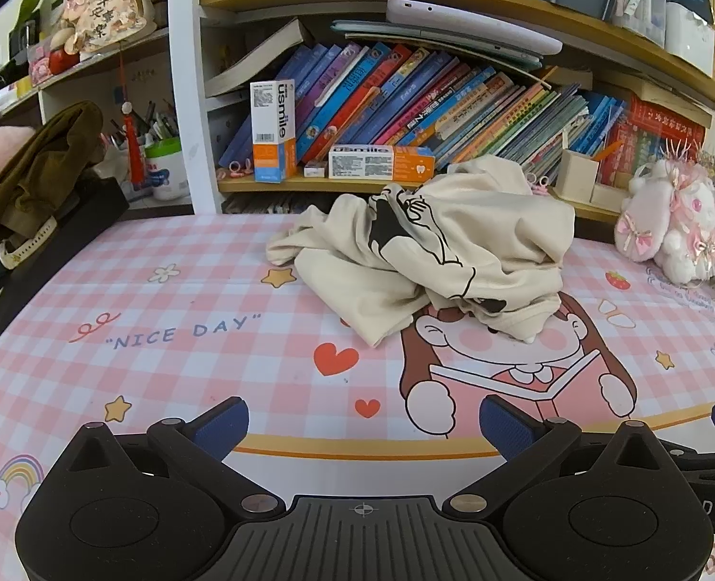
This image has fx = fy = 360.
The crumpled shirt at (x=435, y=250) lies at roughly 276 mm from the camera.
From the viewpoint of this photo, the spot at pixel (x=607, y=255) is 414 mm away.
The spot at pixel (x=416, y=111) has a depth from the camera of 463 mm.
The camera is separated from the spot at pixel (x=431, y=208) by 288 mm.
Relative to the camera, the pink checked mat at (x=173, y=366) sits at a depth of 251 mm.
